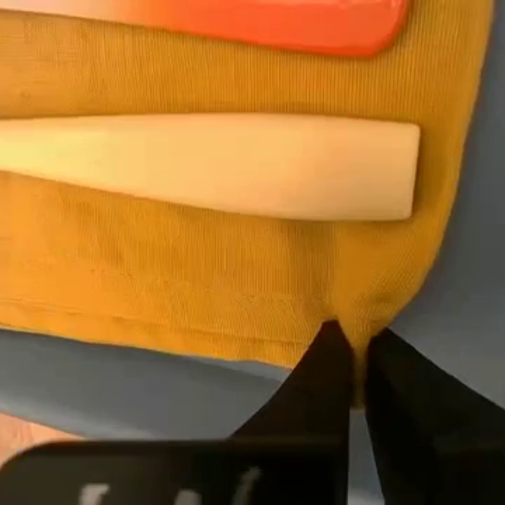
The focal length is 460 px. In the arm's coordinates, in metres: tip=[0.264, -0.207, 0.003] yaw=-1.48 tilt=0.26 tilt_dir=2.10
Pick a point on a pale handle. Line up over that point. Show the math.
Pale handle: at (184, 160)
Where the gripper would land: (348, 336)
Error right in the picture ≈ -0.036 m
Error up in the picture ≈ 0.041 m
Picture right, in the arm's axes = (cos(yaw), sin(yaw)) = (cos(-1.48), sin(-1.48)) = (0.091, -0.996)
Picture up, in the arm's axes = (-sin(yaw), cos(yaw)) = (0.996, 0.091)
Move = error right × picture right + error up × picture up = -0.036 × (0.091, -0.996) + 0.041 × (0.996, 0.091) = (0.038, 0.040) m
Goal = tip + move = (0.264, -0.207) + (0.038, 0.040) = (0.302, -0.167) m
Distance to move = √(0.038² + 0.040²) = 0.055 m
Already lined up (within 0.02 m)? 0.055 ≥ 0.02, so no
